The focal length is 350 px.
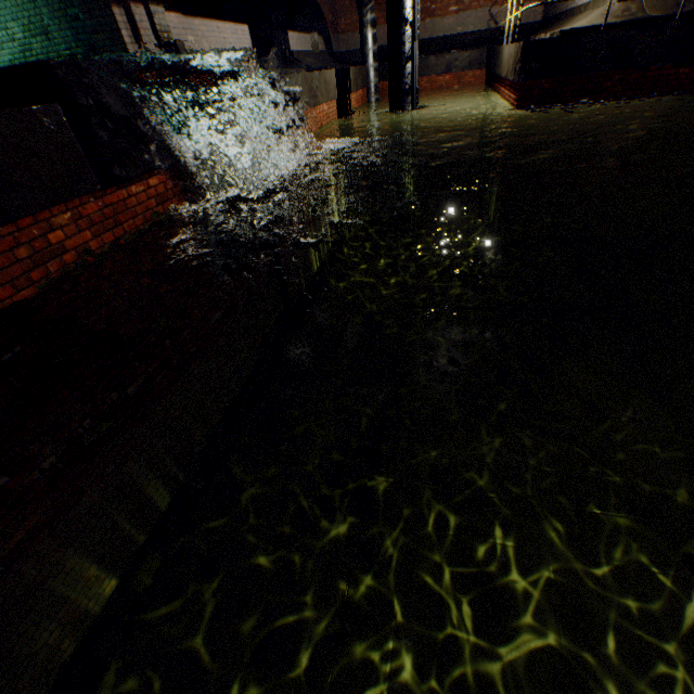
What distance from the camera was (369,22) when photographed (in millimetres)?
12734

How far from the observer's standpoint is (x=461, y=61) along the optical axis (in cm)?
1517

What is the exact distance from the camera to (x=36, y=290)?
2938 mm

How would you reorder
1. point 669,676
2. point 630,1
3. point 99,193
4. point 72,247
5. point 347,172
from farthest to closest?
point 347,172 → point 630,1 → point 669,676 → point 99,193 → point 72,247

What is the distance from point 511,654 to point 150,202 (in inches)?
260

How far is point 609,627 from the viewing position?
399 centimetres

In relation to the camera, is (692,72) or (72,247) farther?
(692,72)

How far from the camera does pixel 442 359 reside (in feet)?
25.6

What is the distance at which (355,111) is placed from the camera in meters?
12.2

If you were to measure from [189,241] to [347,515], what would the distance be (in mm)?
4436

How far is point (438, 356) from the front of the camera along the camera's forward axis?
7.89 meters

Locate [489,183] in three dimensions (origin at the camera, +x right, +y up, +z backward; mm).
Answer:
(4851, 5552, -11805)

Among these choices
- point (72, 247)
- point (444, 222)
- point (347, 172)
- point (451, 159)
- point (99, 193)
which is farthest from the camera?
point (451, 159)

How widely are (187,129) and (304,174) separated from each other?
4.32 m

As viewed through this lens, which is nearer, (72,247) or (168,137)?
(72,247)

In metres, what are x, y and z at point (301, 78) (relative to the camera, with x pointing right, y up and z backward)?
(-1.01, 6.00, -7.76)

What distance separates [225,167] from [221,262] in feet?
5.38

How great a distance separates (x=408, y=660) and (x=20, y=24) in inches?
500

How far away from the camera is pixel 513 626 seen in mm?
4094

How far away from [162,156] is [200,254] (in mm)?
1258

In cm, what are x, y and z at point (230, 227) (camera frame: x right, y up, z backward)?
(-198, 204, -591)

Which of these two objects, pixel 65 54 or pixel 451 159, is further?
pixel 451 159

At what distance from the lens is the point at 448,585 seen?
4.47 m
